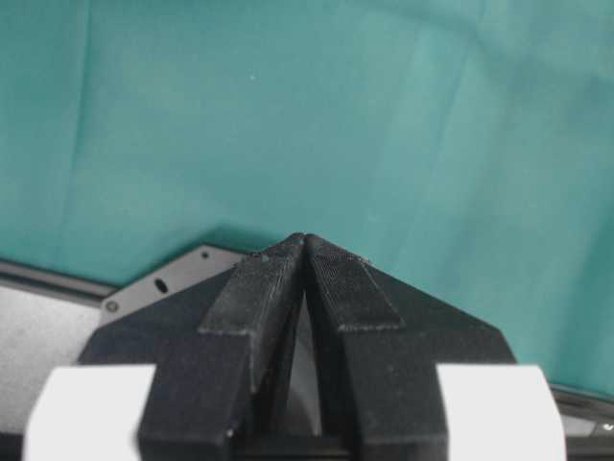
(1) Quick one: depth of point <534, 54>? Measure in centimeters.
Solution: Approximately 41 cm.
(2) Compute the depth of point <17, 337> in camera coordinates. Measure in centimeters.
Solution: Approximately 48 cm.
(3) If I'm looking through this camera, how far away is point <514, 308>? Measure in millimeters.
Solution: Approximately 480 mm.
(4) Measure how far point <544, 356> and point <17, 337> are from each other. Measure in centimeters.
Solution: Approximately 42 cm.
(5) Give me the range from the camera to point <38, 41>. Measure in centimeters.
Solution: Approximately 40 cm.
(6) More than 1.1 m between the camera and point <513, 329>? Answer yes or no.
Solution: No.
